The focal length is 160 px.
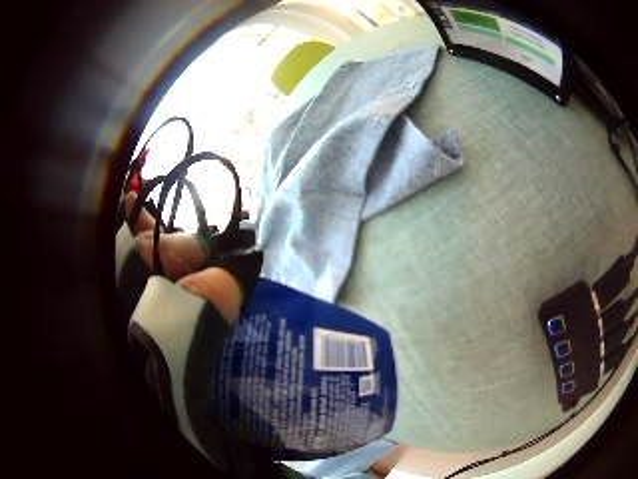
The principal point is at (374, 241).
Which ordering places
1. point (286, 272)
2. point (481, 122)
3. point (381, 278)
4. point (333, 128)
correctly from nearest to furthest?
point (481, 122)
point (333, 128)
point (381, 278)
point (286, 272)

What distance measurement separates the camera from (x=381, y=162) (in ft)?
0.395

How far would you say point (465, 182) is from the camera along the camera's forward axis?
0.320ft

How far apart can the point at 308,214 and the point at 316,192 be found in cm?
2.5

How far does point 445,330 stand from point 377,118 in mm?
172

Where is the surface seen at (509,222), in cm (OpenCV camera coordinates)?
(8.6, -1.2, 8.0)

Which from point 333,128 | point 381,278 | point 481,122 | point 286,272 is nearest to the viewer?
point 481,122

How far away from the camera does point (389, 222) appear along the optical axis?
140mm

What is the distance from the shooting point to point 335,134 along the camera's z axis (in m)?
0.111

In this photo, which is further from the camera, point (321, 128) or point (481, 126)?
point (321, 128)

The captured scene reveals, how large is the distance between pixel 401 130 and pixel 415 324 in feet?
0.513

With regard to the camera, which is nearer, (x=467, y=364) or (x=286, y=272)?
(x=467, y=364)

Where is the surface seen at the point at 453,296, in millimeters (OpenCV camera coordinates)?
(58, 40, 107)

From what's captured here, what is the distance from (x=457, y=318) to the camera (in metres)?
0.104

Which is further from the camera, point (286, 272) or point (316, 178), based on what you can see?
point (286, 272)

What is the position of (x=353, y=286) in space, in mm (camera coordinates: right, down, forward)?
(-22, 49, 173)

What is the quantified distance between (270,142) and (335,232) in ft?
0.594

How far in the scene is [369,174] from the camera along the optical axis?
4.99 inches

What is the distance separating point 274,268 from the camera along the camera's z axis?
9.63 inches

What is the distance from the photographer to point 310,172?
0.130m

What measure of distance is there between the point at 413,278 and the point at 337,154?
0.396 ft

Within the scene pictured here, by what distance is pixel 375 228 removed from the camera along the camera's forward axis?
0.150m

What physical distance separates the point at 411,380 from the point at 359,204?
190 millimetres
